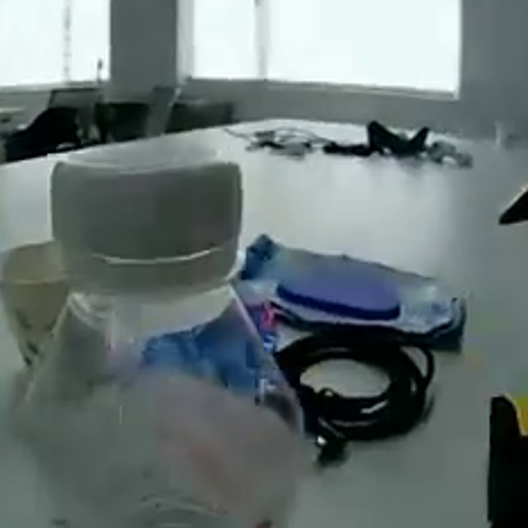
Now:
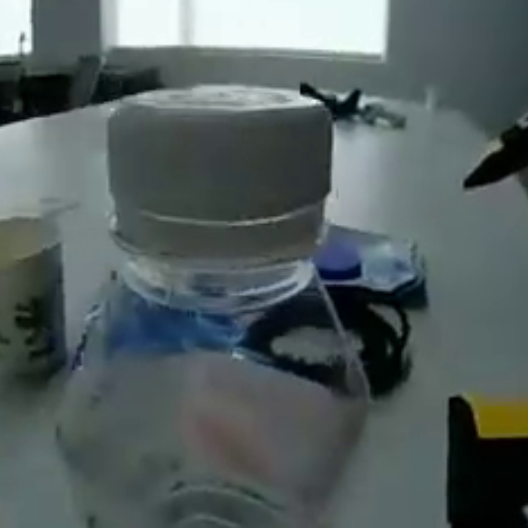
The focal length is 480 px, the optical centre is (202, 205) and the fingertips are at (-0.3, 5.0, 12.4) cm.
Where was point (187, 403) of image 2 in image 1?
[135, 415]
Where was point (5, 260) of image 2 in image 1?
[46, 279]
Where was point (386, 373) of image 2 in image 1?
[407, 411]
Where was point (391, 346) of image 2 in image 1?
[415, 385]
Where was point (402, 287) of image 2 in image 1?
[438, 329]
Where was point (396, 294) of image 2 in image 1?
[430, 336]
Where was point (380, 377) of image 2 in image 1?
[399, 416]
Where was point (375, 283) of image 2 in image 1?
[410, 324]
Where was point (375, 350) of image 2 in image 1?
[399, 389]
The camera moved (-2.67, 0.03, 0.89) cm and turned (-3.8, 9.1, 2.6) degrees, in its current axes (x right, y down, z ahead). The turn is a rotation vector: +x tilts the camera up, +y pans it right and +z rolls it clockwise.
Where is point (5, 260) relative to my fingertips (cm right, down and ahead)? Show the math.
In image 1: (46, 279)
Lens distortion: too large to triangulate
Depth by eye ≈ 26.7 cm
Right of the camera ≈ -11.7 cm
Down from the camera ≈ 3.3 cm
From the fingertips = (right, down, depth) - fingertips = (-11.7, 3.3, 26.7) - (-0.3, 5.0, 12.4) = (-11.4, -1.7, 14.3) cm
Would the fingertips close on that exact spot? no
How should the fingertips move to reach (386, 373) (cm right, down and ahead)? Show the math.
In image 1: (407, 411)
Lens distortion: too large to triangulate
Depth by eye ≈ 25.3 cm
Right of the camera ≈ 10.8 cm
Down from the camera ≈ 9.8 cm
From the fingertips = (right, down, depth) - fingertips = (10.8, 9.8, 25.3) - (-0.3, 5.0, 12.4) = (11.1, 4.8, 12.9) cm
Would the fingertips close on that exact spot? no
